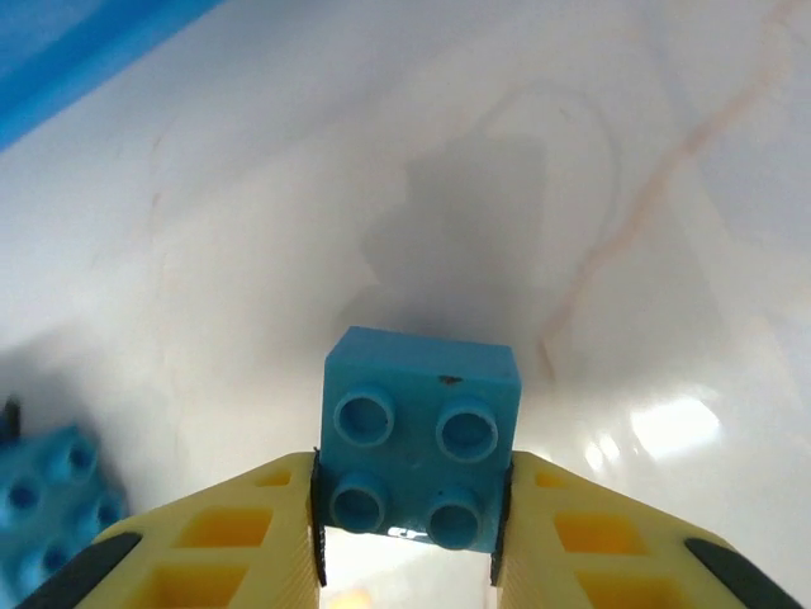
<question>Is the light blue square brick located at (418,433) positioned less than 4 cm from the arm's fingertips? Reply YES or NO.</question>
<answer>YES.</answer>
